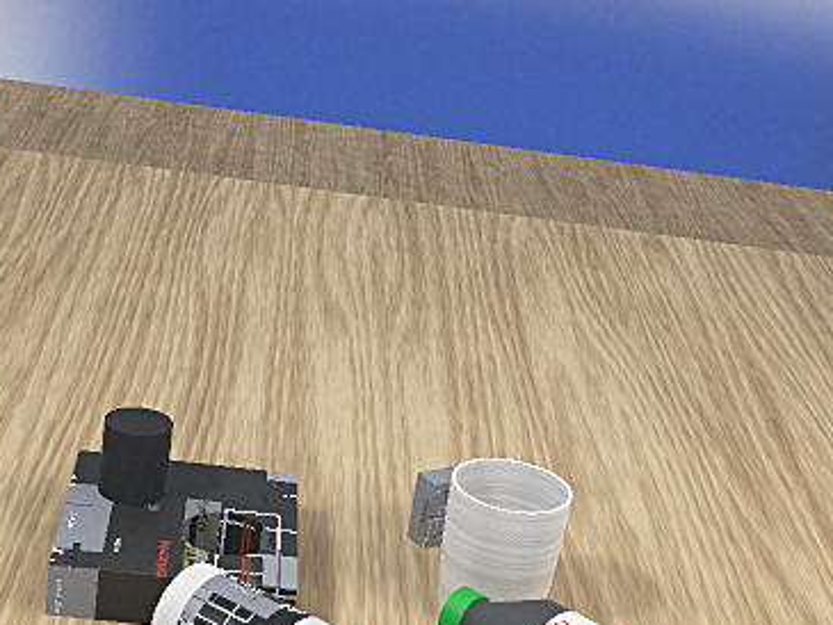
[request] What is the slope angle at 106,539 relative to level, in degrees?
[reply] 0
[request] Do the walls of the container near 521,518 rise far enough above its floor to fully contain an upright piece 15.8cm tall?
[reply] No
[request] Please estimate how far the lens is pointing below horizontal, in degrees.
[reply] 20
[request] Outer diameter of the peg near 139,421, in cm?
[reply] 4.0
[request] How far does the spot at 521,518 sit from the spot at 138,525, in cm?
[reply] 21.7
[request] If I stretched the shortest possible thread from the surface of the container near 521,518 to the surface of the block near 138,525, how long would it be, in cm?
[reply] 8.3
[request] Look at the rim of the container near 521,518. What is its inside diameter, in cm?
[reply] 6.6
